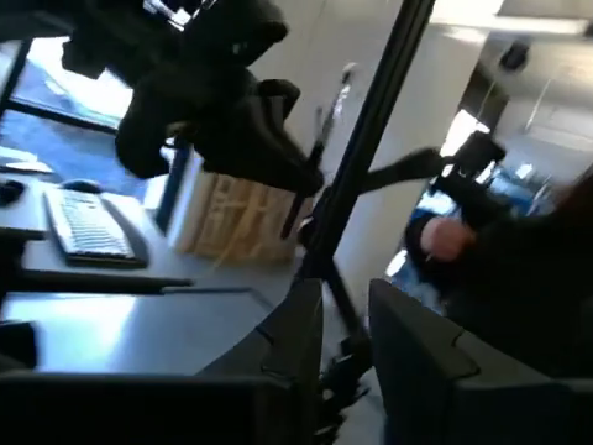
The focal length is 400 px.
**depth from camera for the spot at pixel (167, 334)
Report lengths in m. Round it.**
It's roughly 2.30 metres from the lens.

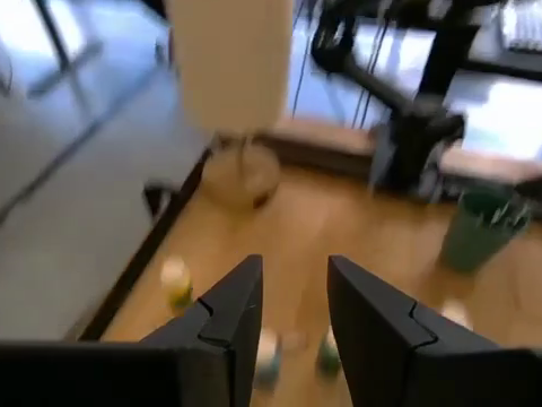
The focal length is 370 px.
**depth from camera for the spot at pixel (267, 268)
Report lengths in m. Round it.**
It's roughly 0.56 metres from the lens.

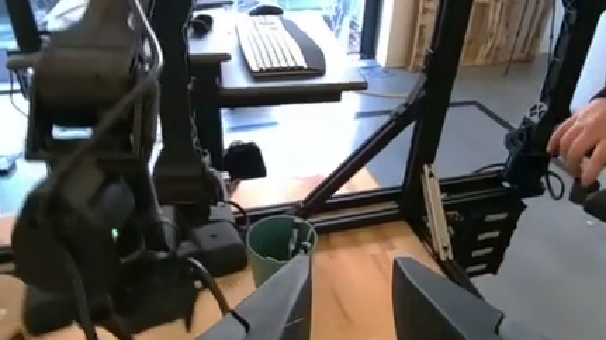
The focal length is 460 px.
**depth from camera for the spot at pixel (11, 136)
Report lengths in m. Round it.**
It's roughly 2.47 metres from the lens.

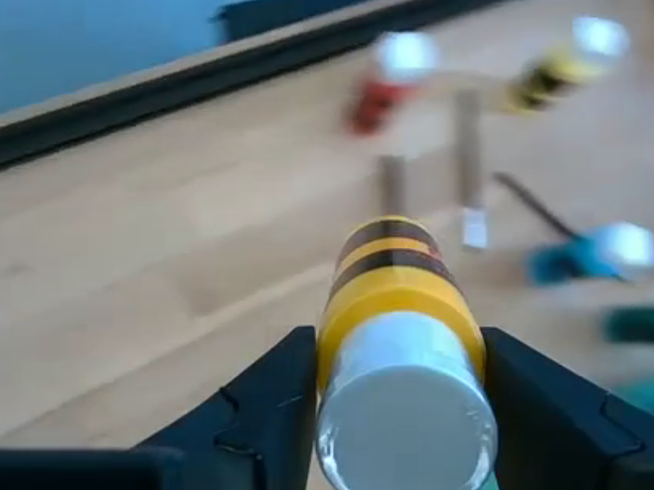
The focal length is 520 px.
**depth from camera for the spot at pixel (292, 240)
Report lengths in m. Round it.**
It's roughly 0.39 metres from the lens.

